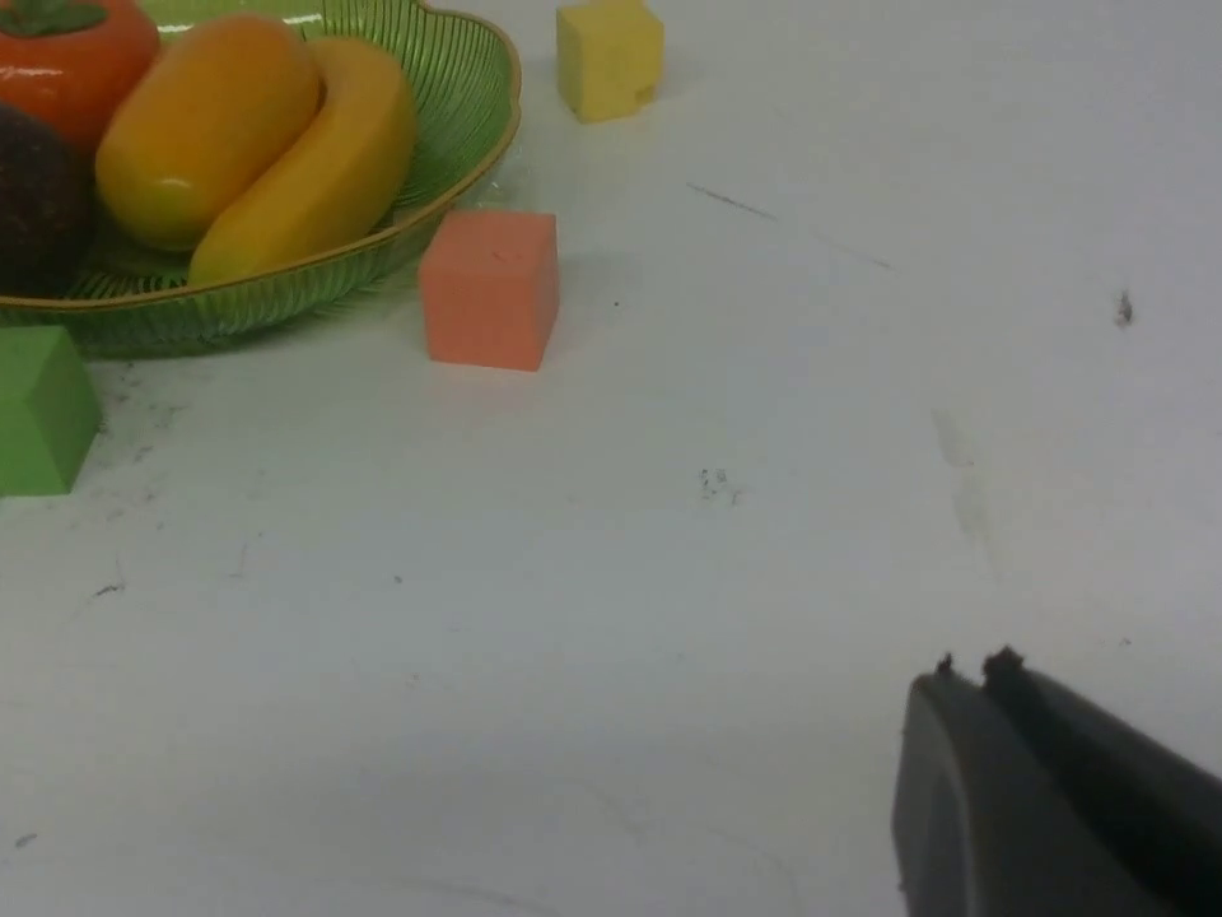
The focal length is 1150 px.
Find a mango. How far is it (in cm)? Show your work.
Location: (217, 110)
Edge pixels: (149, 72), (257, 176)
Apparent span = √((257 − 149)² + (176 − 72)²) = 150 px
Actual span ≈ 5.2 cm
Depth = focal length × actual span ÷ apparent span = 1150 × 5.2 ÷ 150 = 39.9 cm
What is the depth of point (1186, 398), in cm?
33.0
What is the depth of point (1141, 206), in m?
0.405
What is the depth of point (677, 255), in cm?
39.9
